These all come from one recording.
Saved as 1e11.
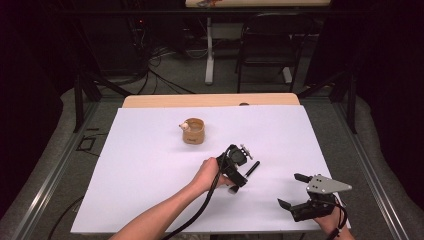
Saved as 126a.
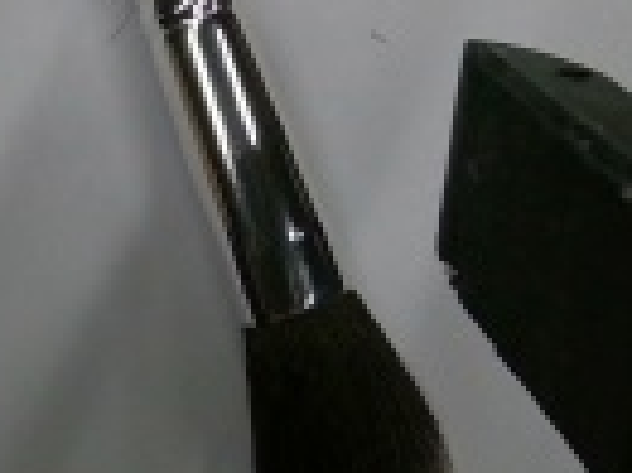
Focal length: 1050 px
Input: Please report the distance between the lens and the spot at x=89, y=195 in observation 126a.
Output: 13.2cm.
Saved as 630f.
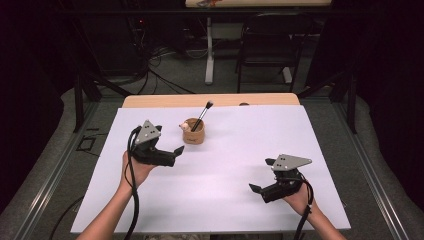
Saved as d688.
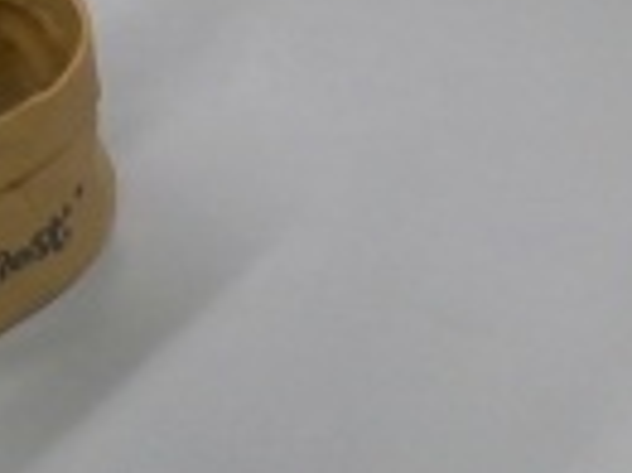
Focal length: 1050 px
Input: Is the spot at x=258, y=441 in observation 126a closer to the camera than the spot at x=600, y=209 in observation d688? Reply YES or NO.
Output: YES.
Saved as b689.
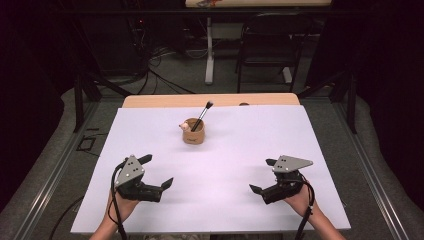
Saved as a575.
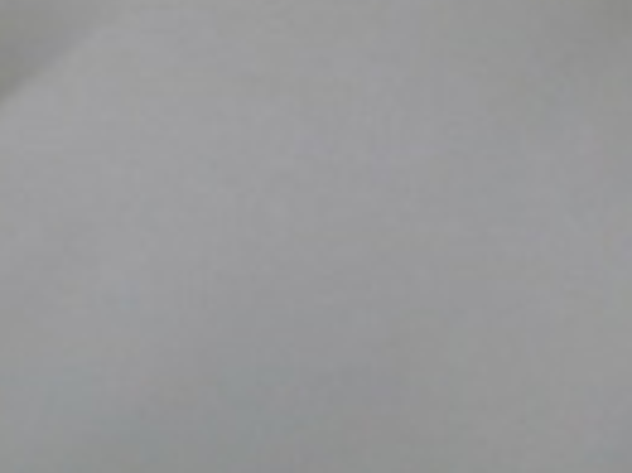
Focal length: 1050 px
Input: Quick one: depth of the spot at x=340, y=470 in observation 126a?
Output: 12.7cm.
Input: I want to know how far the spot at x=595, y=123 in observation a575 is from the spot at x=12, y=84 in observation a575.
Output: 16.0cm.
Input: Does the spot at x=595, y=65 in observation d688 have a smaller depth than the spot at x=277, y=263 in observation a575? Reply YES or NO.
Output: NO.
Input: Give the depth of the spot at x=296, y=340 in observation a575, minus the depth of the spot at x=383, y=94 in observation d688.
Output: -9.0cm.
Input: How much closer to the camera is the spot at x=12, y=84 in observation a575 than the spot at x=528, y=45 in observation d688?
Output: 6.3cm.
